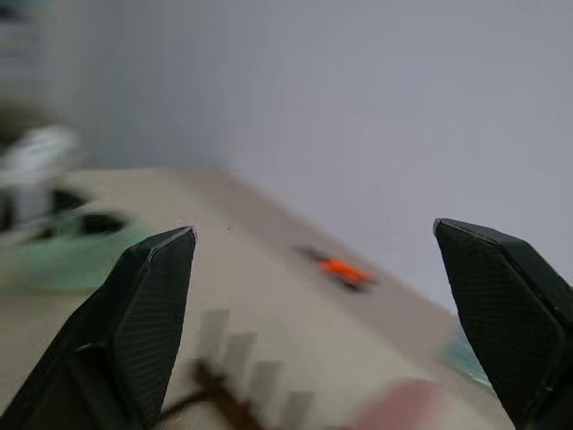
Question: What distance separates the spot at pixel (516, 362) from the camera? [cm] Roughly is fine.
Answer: 7 cm

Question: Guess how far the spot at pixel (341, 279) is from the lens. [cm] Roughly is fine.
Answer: 63 cm

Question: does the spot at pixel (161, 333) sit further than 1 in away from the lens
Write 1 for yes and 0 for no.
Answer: 1

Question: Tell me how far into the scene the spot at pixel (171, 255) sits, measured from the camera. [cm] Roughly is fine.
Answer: 8 cm

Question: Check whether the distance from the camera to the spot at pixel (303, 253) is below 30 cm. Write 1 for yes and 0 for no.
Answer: 0

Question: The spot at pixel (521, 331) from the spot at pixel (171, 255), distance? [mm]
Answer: 73 mm

